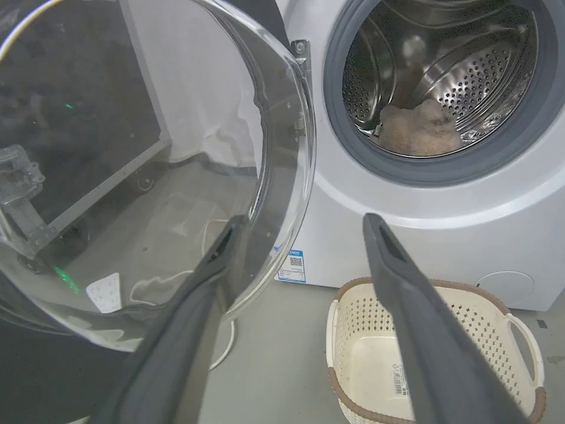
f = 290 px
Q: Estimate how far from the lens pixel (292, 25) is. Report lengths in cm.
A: I'd estimate 39.8 centimetres.
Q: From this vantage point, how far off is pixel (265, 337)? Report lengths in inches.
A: Depth: 25.4 inches.
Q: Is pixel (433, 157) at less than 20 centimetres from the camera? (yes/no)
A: No
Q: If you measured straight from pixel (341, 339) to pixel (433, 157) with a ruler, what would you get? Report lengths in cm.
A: That's roughly 38.9 centimetres.
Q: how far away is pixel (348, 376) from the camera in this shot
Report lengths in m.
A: It's roughly 0.542 metres from the lens.
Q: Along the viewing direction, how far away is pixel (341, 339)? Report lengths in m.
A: 0.542 metres.
